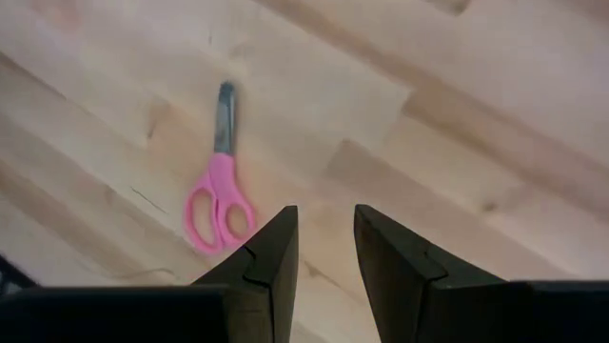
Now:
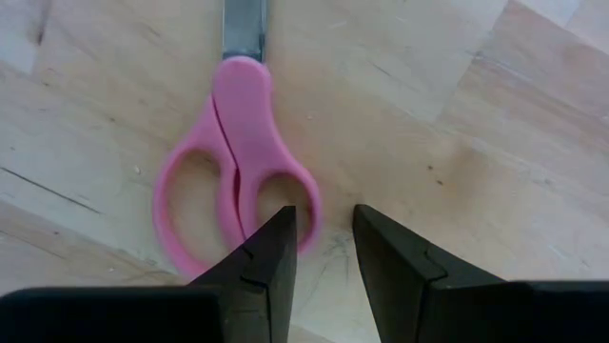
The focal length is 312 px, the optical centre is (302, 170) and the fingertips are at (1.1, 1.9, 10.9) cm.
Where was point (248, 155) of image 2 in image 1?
[222, 195]
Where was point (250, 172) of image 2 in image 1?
[223, 203]
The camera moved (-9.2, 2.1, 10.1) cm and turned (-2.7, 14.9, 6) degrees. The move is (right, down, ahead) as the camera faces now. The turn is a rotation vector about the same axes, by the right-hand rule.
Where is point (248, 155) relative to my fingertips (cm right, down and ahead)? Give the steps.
Match in image 1: (222, 195)
Lens distortion: small
Corrected for the turn = (222, 195) rotated by (2.7, -14.9, -6) degrees = (130, 196)
Parallax in x = 130 - 248 = -118 px
Pixels from centre = 130 - 302 = -172 px
Depth = (focal length × move right - pixels from centre × move ahead) / parallax = (312 × (-9.2) - (-172) × 10.1) / (-118) = (-2870.4 - (-1737.2)) / (-118) = -1133.2 / (-118) = 9.6 cm
Right of the camera = (x - centre x) × depth / focal length = (248 - 302) × 9.6 / 312 = -1.7 cm
Down from the camera = (y - centre y) × depth / focal length = (155 - 170) × 9.6 / 312 = -0.5 cm
From the fingertips = (right, down, depth) - fingertips = (-1.7, -0.5, 9.6) - (1.1, 1.9, 10.9) = (-2.8, -2.4, -1.3) cm
Is that point where the fingertips would close? no
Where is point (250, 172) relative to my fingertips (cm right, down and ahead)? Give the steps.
Match in image 1: (223, 203)
Lens distortion: small
Corrected for the turn = (223, 203) rotated by (2.7, -14.9, -6) degrees = (133, 204)
Parallax in x = 133 - 250 = -117 px
Pixels from centre = 133 - 302 = -169 px
Depth = (focal length × move right - pixels from centre × move ahead) / parallax = (312 × (-9.2) - (-169) × 10.1) / (-117) = (-2870.4 - (-1706.9)) / (-117) = -1163.5 / (-117) = 9.9 cm
Right of the camera = (x - centre x) × depth / focal length = (250 - 302) × 9.9 / 312 = -1.7 cm
Down from the camera = (y - centre y) × depth / focal length = (172 - 170) × 9.9 / 312 = 0.1 cm
From the fingertips = (right, down, depth) - fingertips = (-1.7, 0.1, 9.9) - (1.1, 1.9, 10.9) = (-2.8, -1.8, -1.0) cm
Is that point where the fingertips would close? no
